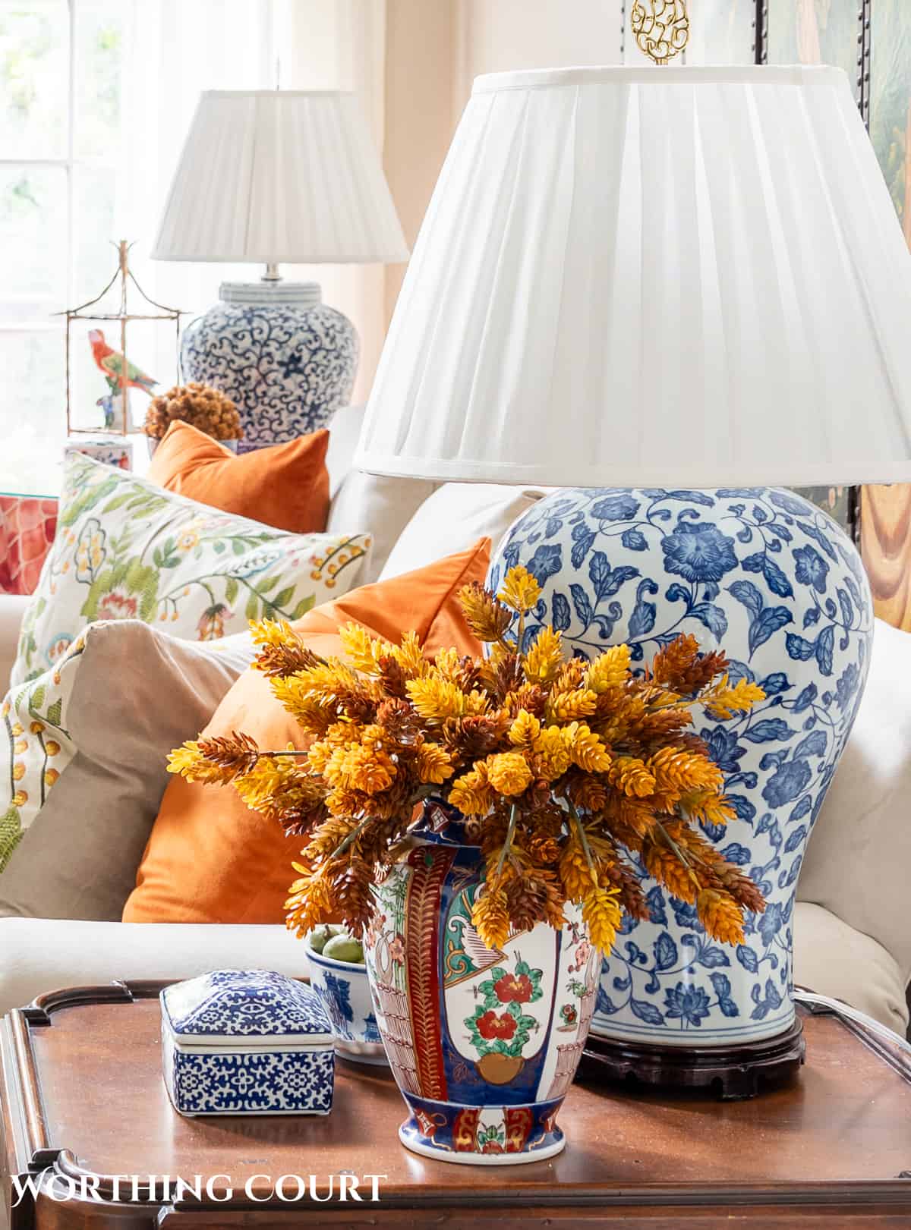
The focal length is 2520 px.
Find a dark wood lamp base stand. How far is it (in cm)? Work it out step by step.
Location: (698, 1064)
Opposite edges: (580, 1067), (802, 1061)
Size in the image = √((802 - 580)² + (1067 - 1061)²) = 222 px
Actual size ≈ 17.8 cm
Distance = focal length · actual size / size in the image = 2520 · 17.8 / 222 = 202.1 cm
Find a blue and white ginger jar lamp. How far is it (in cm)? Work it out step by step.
Location: (273, 220)
Opposite edges: (273, 441), (281, 92)
Size in the image = √((281 - 273)² + (441 - 92)²) = 349 px
Actual size ≈ 57.6 cm
Distance = focal length · actual size / size in the image = 2520 · 57.6 / 349 = 415.9 cm
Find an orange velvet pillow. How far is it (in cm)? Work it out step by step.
Location: (231, 834)
Opposite edges: (152, 919), (481, 539)
Size in the image = √((481 - 152)² + (919 - 539)²) = 503 px
Actual size ≈ 49.6 cm
Distance = focal length · actual size / size in the image = 2520 · 49.6 / 503 = 248.5 cm
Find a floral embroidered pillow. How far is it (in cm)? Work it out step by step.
Location: (168, 567)
Opposite edges: (43, 570), (364, 560)
Size in the image = √((364 - 43)² + (570 - 560)²) = 321 px
Actual size ≈ 41.9 cm
Distance = focal length · actual size / size in the image = 2520 · 41.9 / 321 = 328.9 cm
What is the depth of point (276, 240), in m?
4.078
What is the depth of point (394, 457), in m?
1.968
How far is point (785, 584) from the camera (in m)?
1.964
